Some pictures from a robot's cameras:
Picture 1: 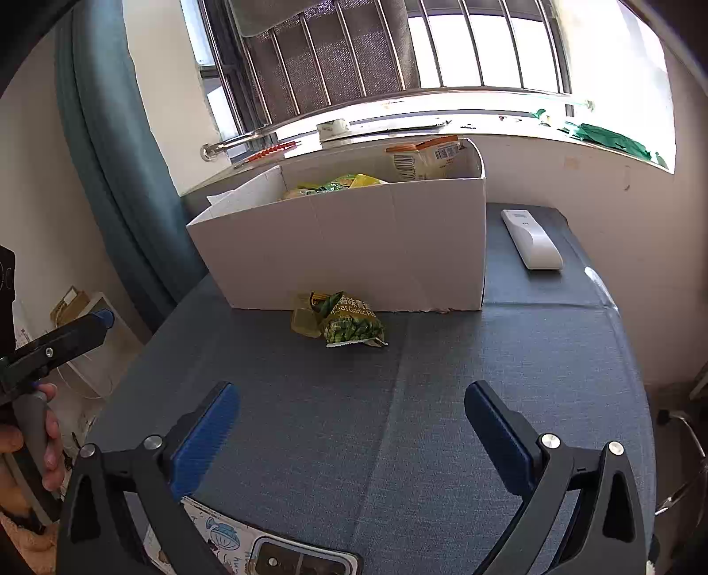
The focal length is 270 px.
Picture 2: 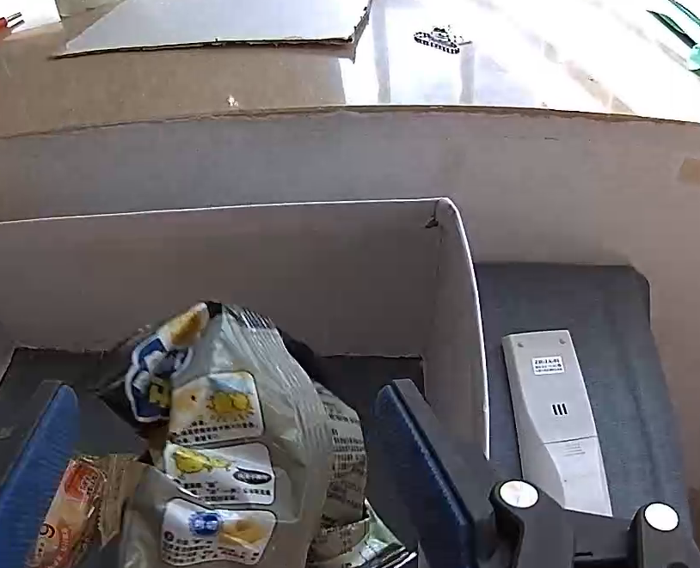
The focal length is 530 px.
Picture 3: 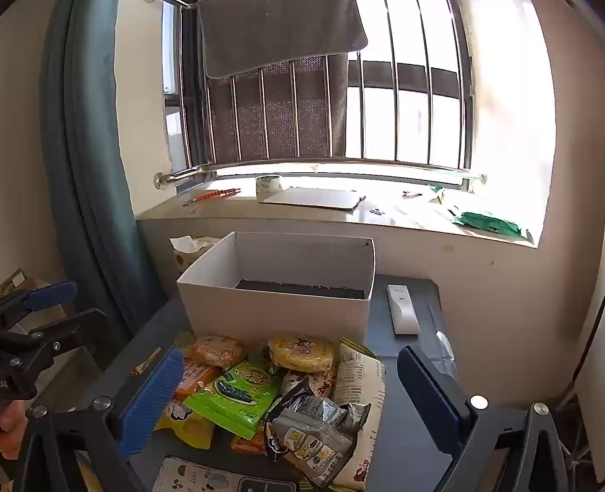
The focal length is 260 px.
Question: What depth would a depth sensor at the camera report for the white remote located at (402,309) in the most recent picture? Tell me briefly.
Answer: Close to 43.2 cm.

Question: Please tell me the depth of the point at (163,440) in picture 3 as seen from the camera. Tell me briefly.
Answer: Depth: 22.2 cm.

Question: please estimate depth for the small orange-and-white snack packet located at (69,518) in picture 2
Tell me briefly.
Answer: About 22.3 cm from the camera.

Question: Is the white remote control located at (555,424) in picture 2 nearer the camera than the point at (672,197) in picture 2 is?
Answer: Yes

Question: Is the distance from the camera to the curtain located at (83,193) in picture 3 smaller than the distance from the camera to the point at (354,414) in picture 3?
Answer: No

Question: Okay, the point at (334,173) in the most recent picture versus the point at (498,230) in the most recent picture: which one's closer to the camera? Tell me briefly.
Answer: Pretty sure it's the point at (498,230) in the most recent picture.

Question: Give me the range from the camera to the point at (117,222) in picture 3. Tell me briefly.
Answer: Around 59.7 cm.

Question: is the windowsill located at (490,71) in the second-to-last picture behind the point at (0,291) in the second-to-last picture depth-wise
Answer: Yes

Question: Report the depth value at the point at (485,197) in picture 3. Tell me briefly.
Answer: I'd estimate 78.1 cm.

